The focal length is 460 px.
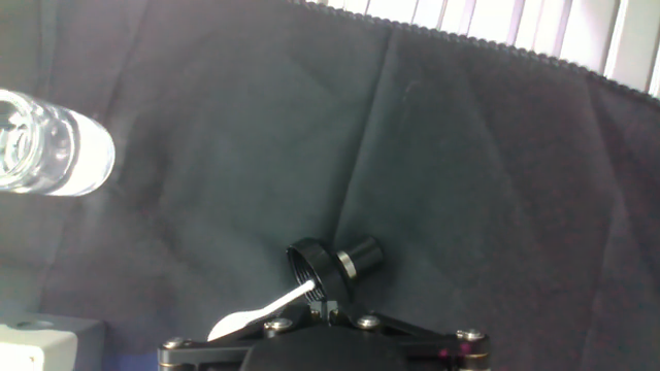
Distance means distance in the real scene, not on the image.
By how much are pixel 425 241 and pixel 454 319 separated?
6.6 centimetres

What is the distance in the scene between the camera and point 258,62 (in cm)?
39.0

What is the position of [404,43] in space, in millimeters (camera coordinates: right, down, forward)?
(60, -115, 391)

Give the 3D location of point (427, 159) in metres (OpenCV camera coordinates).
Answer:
(0.078, -0.018, 0.383)

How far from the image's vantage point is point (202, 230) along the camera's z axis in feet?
1.247

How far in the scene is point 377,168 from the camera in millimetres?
383

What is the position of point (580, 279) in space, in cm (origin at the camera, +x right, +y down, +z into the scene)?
(19.7, 7.9, 37.4)

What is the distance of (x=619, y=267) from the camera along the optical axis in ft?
1.230

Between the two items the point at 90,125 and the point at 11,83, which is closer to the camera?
the point at 90,125

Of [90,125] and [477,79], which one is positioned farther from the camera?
[477,79]

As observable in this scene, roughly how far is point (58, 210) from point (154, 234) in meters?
0.080

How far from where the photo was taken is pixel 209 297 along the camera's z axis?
1.234 feet

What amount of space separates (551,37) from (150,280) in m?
0.386

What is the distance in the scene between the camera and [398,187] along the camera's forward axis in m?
0.382

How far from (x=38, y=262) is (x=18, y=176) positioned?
11.9cm

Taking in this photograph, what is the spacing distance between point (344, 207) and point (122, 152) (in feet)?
0.619

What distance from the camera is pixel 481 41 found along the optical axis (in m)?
0.390

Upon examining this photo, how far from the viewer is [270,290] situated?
37.6cm

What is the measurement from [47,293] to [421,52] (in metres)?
0.362

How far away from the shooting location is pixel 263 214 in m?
0.381
